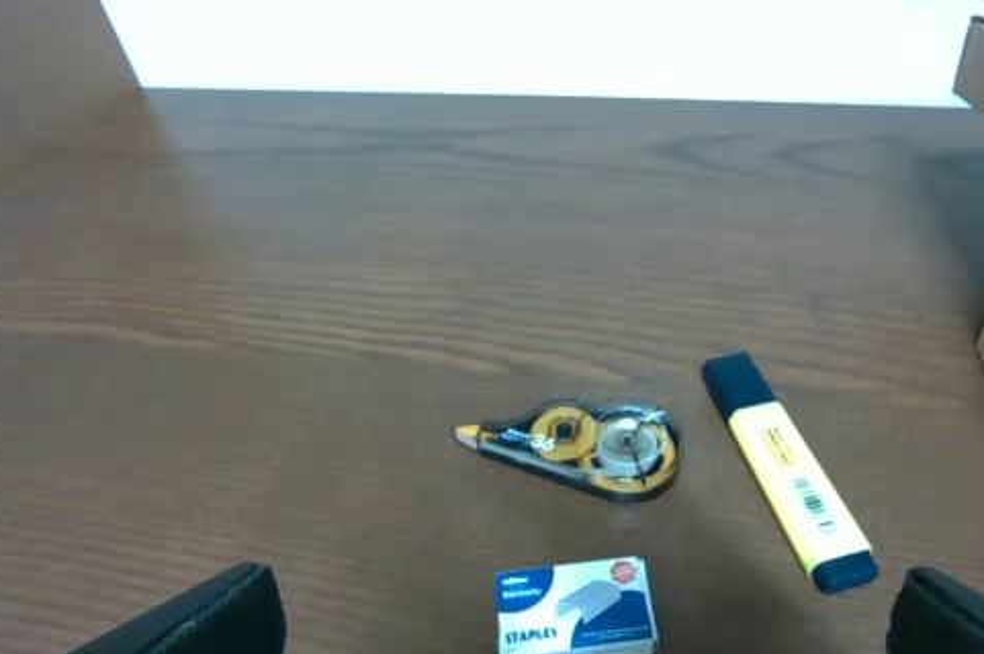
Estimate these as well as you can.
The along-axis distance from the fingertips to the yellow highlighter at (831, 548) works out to 0.116 metres.
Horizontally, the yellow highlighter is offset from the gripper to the right.
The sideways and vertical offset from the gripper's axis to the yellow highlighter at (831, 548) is 0.091 metres to the right and 0.091 metres down.
